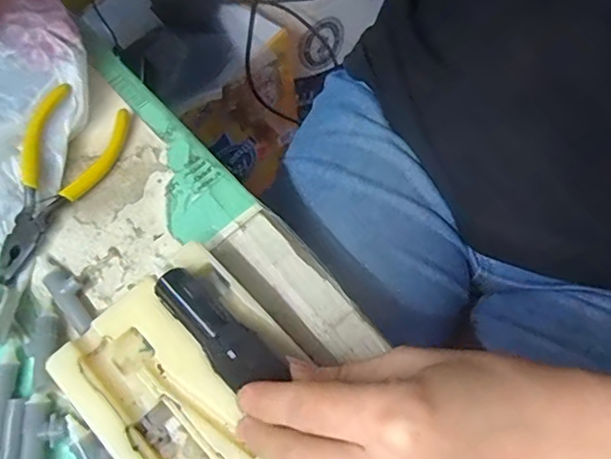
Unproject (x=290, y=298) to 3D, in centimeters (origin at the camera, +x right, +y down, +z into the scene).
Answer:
(-0.8, 3.6, 27.2)

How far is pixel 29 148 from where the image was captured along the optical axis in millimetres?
286

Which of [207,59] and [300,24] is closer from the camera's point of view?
[207,59]

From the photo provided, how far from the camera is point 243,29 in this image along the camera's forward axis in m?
0.71

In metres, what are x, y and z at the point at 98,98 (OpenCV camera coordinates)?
(-0.128, -0.081, 0.319)

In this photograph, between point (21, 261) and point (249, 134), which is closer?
point (21, 261)

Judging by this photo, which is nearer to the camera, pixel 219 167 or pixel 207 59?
pixel 219 167

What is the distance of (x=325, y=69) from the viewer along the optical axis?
969mm

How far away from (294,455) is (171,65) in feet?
2.02

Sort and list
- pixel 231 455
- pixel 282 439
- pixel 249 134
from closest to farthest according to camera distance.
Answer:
pixel 282 439
pixel 231 455
pixel 249 134

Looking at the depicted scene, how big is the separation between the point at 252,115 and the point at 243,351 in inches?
22.76

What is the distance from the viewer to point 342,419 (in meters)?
0.17

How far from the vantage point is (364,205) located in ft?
1.08

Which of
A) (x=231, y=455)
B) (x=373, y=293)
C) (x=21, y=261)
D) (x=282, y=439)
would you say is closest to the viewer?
(x=282, y=439)

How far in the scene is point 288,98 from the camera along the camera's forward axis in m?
0.79

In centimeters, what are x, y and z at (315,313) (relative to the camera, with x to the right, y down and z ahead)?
(0.5, 4.4, 26.9)

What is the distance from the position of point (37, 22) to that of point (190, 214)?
0.15m

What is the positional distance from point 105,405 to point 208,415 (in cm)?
4.6

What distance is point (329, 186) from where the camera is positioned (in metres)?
0.34

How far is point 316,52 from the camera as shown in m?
0.93

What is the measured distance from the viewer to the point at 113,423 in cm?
22.9

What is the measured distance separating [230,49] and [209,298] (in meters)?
0.54

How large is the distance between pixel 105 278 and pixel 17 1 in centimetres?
17.6
